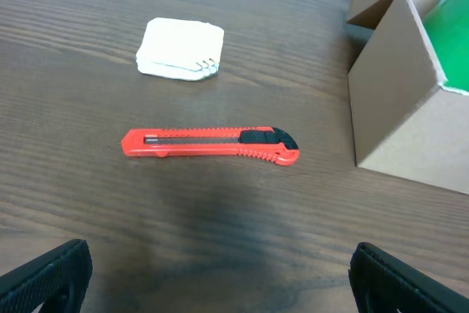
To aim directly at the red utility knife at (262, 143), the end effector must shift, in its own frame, down.
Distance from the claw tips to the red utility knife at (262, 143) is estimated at 6.2 in.
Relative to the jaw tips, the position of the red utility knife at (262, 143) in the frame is higher.
